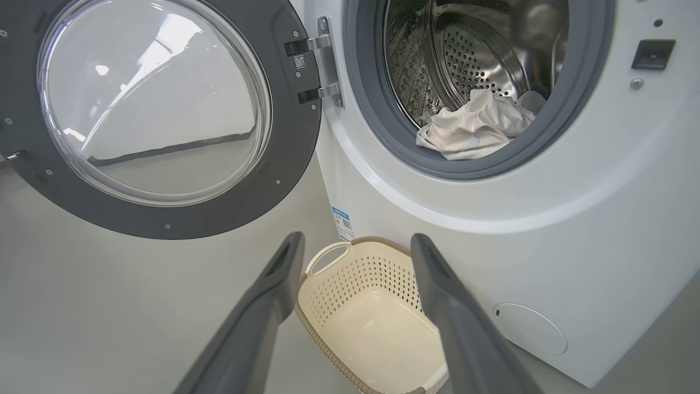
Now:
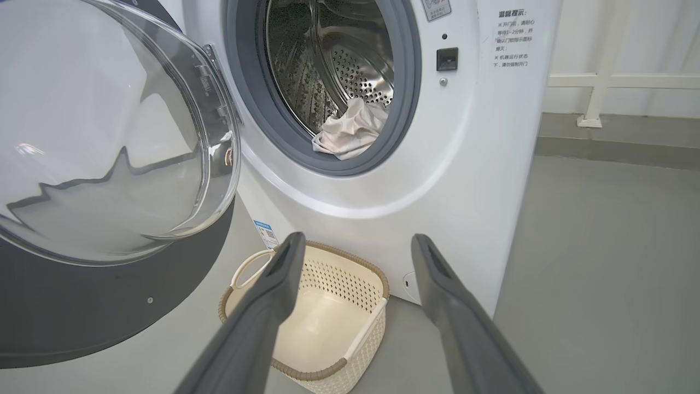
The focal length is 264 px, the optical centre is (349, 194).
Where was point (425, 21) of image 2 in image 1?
[632, 1]
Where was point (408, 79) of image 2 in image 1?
[583, 74]
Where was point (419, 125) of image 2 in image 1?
[579, 133]
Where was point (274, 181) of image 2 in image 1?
[363, 171]
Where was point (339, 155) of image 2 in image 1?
[447, 154]
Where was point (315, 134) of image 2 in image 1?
[420, 126]
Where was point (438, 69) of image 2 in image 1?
[635, 66]
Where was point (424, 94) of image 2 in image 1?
[599, 95]
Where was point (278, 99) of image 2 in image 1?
[384, 83]
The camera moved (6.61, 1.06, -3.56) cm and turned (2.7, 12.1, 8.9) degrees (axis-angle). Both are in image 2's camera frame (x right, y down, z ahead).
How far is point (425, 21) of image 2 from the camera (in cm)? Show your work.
Same point in image 1: (632, 1)
Lens distortion: too large to triangulate
Depth ≈ 25.5 cm
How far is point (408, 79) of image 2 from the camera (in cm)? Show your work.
Same point in image 1: (583, 74)
Lens distortion: too large to triangulate
Depth ≈ 29.1 cm
